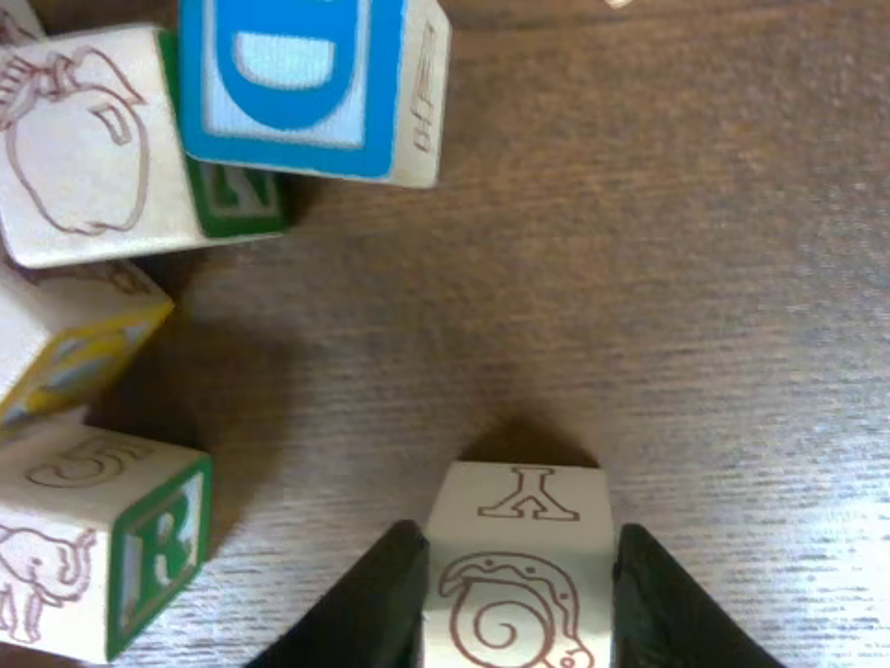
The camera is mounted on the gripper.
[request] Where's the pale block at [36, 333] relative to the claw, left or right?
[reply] Left.
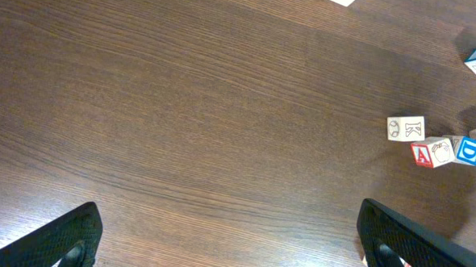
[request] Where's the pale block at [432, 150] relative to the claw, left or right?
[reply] Right.
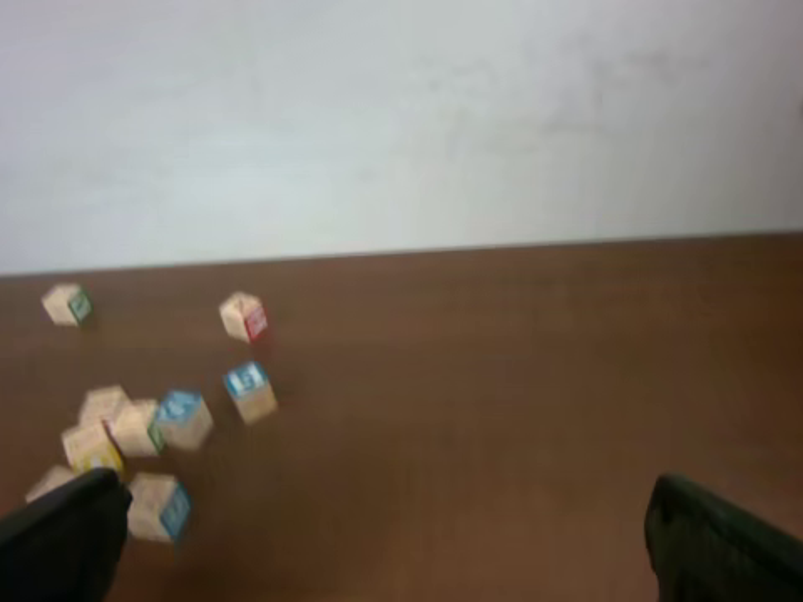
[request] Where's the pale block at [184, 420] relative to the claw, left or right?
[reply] Left.
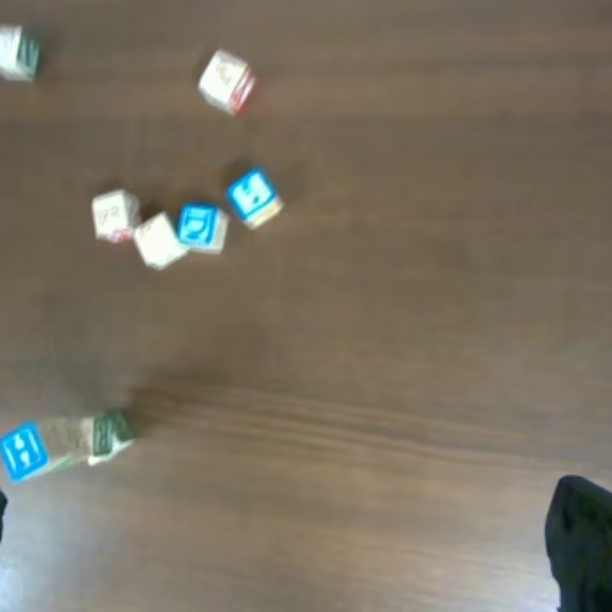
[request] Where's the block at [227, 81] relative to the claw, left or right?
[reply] Left.
